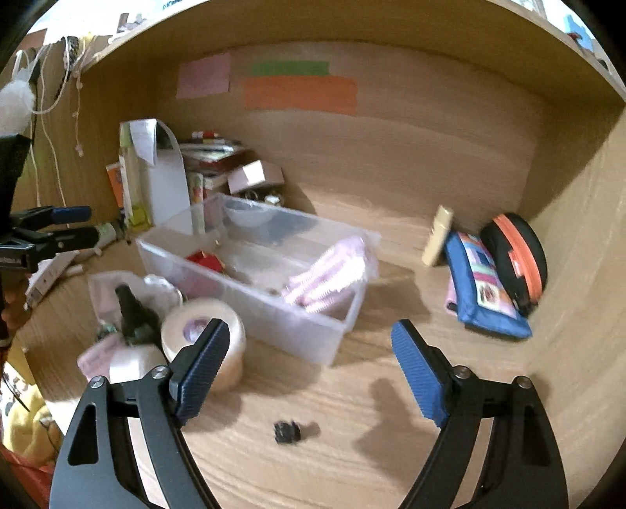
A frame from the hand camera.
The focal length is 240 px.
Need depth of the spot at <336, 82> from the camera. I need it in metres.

The spot at <336, 82> sits about 0.306 metres away.

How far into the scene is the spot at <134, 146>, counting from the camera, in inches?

It's roughly 12.5 inches from the lens.

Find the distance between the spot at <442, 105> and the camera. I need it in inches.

Approximately 10.6 inches.

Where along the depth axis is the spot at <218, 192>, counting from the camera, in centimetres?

Depth: 35.6 centimetres.

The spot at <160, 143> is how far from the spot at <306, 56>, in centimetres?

27.9 centimetres

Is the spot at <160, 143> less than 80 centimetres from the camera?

Yes.

